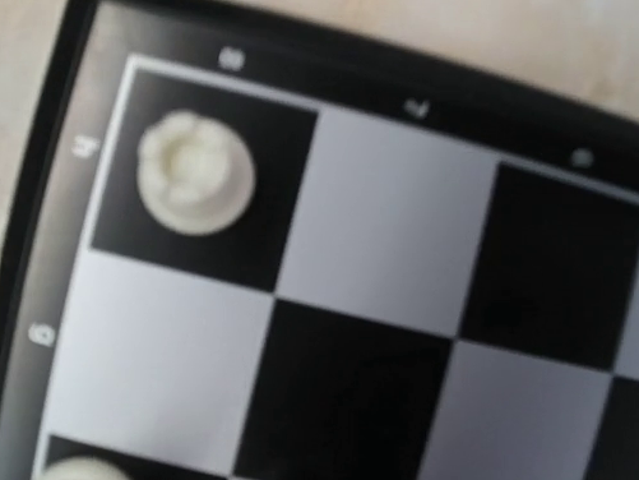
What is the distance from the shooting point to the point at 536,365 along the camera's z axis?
4.35 inches

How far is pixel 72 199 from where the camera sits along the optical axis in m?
0.10

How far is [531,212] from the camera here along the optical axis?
0.362ft

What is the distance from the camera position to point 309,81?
106 mm

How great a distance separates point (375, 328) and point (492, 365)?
0.02 m

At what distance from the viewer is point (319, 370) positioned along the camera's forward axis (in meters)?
0.11

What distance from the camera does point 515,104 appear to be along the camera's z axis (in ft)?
0.36

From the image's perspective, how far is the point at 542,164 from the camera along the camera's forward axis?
0.362 ft

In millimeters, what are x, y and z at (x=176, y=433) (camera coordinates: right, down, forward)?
(-24, 32, 104)

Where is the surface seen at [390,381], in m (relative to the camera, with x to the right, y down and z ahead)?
(0.012, 0.024, 0.108)

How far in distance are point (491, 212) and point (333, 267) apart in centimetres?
2.9

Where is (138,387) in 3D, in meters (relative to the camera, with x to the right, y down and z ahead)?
(-0.030, 0.024, 0.103)

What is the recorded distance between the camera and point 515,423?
11.0cm

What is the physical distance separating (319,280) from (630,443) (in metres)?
0.07

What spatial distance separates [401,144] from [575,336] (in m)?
0.05

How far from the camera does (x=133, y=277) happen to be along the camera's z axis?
0.337 feet

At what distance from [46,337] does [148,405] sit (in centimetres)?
2.0
